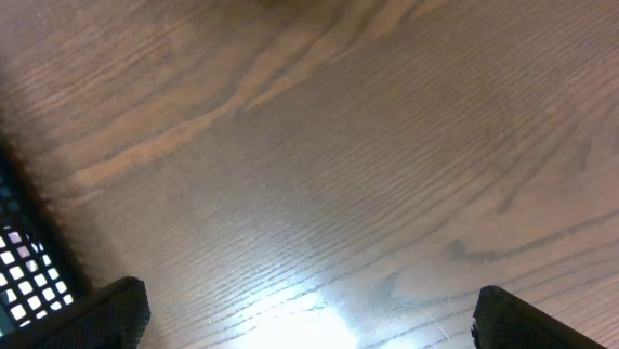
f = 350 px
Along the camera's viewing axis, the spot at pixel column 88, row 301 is 8 cm out.
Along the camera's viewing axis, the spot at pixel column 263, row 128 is 29 cm out.
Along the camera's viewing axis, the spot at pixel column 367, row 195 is 30 cm out.
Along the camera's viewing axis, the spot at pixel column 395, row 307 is 30 cm out.
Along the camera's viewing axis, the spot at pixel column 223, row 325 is 30 cm out.
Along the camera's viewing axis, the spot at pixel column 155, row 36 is 28 cm out.
